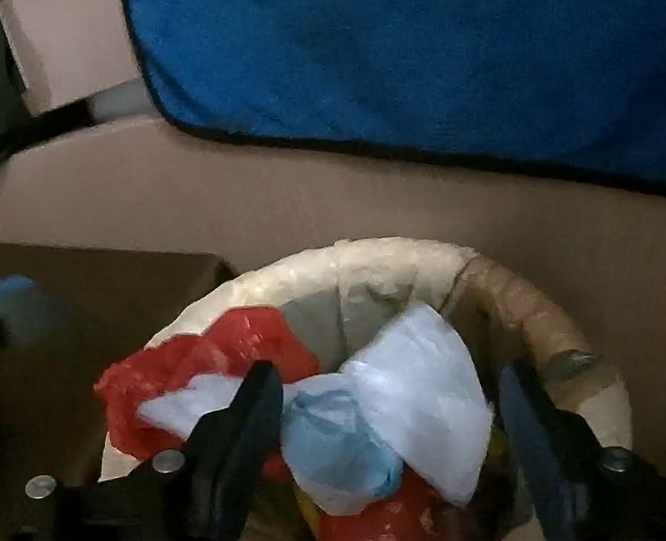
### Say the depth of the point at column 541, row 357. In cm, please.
18.8 centimetres.

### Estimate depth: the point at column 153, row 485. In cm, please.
7.5 centimetres.

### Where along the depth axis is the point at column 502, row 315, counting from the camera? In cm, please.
21.4 centimetres.

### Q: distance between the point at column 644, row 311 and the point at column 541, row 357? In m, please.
0.110 metres.

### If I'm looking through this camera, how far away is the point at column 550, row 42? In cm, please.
15.6 centimetres.

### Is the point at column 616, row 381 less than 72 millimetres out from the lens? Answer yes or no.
No.

